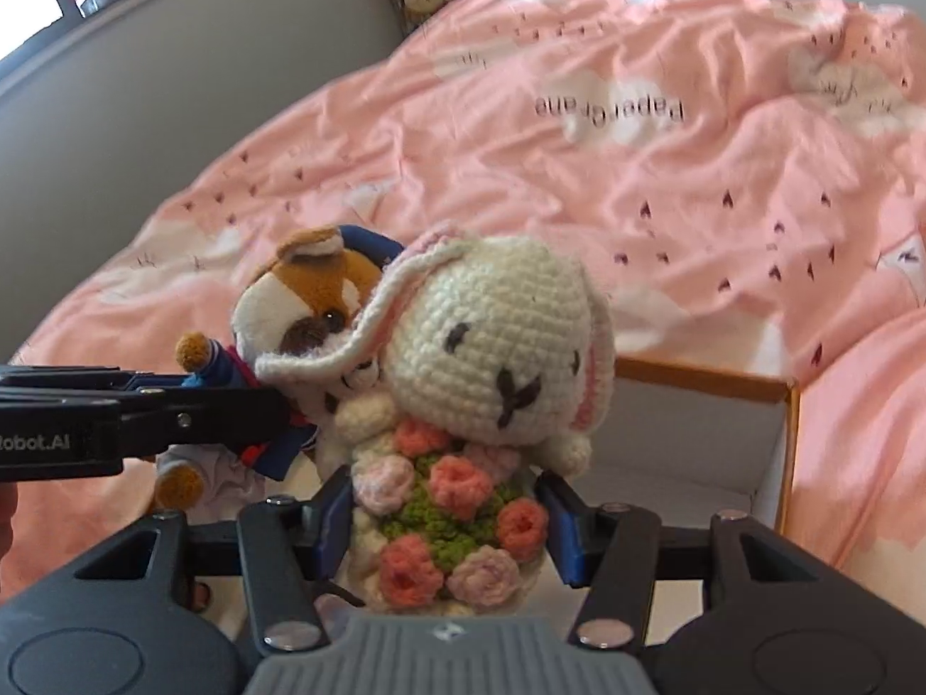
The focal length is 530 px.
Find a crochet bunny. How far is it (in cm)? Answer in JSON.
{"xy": [488, 340], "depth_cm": 11.7}
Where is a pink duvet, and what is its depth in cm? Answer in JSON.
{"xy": [780, 185], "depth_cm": 40.2}
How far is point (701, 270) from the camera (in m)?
0.339
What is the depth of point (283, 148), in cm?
67.2
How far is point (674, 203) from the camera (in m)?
0.427
